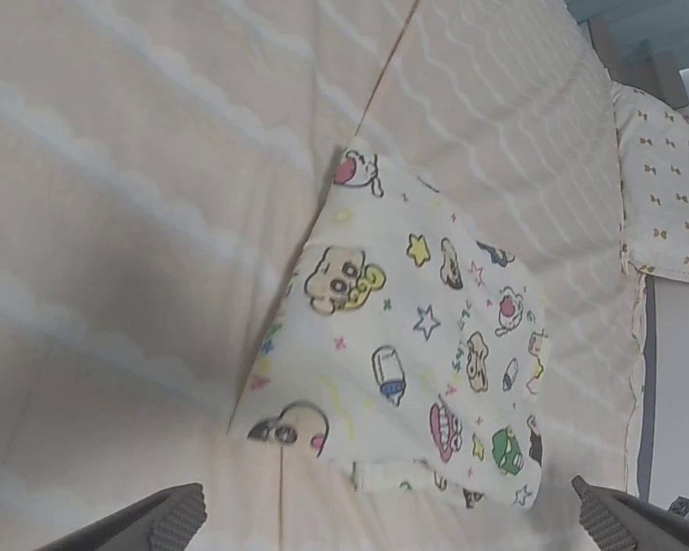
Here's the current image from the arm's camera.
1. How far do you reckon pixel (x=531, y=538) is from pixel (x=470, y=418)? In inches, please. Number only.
11.1
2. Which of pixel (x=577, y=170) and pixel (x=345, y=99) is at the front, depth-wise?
pixel (x=345, y=99)
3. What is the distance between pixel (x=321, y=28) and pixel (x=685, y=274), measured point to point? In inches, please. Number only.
42.9
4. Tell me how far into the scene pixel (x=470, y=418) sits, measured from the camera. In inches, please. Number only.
11.3
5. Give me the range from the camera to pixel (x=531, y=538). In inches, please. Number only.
16.0
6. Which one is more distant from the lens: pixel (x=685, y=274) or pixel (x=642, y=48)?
pixel (x=642, y=48)
